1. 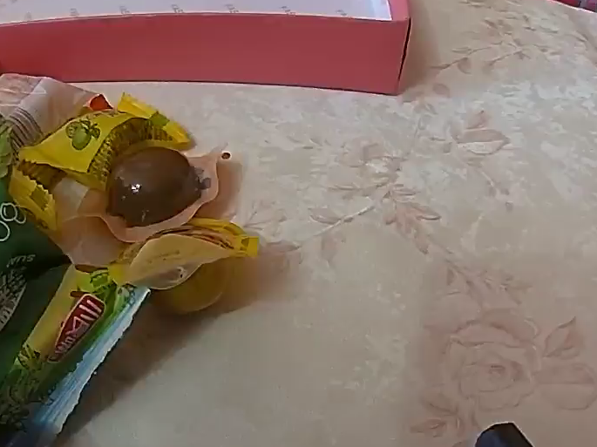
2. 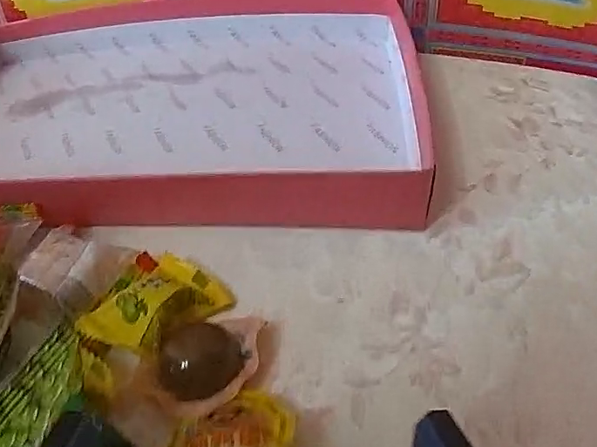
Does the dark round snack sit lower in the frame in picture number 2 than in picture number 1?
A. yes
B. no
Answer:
A.
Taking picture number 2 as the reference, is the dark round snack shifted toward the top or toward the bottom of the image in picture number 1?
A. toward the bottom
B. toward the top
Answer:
B.
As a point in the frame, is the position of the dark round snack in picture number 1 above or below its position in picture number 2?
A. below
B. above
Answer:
B.
